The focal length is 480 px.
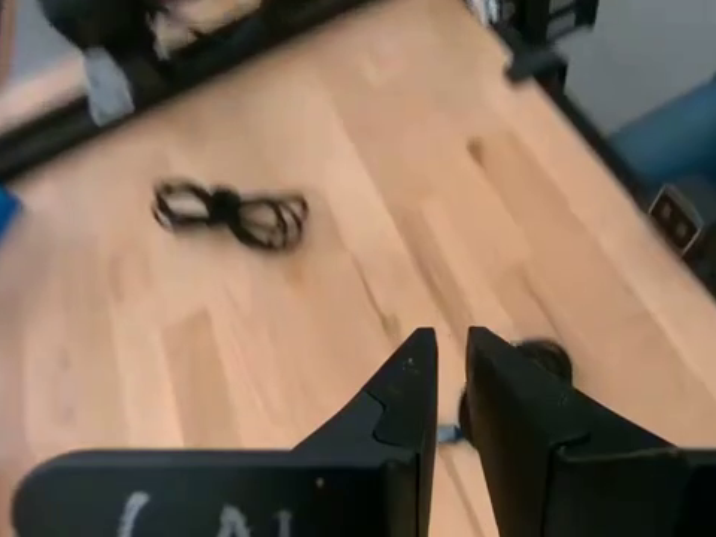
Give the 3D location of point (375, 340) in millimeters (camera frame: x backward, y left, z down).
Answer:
(-395, -15, 59)

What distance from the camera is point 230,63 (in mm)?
584

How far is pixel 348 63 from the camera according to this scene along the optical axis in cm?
54.5

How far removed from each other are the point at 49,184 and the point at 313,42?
346 millimetres

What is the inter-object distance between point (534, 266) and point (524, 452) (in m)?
0.339

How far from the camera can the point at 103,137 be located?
60.2 centimetres

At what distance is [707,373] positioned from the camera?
31.3cm

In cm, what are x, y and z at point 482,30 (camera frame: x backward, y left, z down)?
(-51.2, -13.5, -25.8)

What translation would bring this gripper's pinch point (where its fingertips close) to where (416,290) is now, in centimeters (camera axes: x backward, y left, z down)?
(-29.6, -2.9, -0.2)

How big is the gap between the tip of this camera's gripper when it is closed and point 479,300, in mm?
287

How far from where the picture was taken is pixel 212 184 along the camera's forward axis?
1.712 ft

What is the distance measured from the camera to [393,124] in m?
0.489

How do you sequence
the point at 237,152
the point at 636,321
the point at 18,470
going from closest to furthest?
1. the point at 636,321
2. the point at 18,470
3. the point at 237,152

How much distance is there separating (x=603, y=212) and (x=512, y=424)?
369 mm

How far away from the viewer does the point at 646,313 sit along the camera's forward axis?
342 mm

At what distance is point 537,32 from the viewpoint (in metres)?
0.497

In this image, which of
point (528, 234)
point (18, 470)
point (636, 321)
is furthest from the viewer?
point (18, 470)

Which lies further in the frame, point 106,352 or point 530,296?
point 106,352

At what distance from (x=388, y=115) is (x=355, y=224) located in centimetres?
12.9

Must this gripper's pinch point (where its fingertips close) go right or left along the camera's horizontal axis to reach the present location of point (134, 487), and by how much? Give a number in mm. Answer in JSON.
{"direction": "left", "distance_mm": 38}

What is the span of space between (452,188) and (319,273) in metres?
0.143

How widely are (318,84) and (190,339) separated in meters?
0.303

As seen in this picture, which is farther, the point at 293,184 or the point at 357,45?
the point at 357,45

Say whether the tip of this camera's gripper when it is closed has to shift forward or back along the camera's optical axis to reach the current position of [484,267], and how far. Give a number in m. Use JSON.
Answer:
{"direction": "forward", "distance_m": 0.287}

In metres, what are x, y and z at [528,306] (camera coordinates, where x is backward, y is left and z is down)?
(-0.370, -0.135, 0.030)

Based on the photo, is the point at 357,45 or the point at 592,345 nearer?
the point at 592,345

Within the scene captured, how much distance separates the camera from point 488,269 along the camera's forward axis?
39.3cm
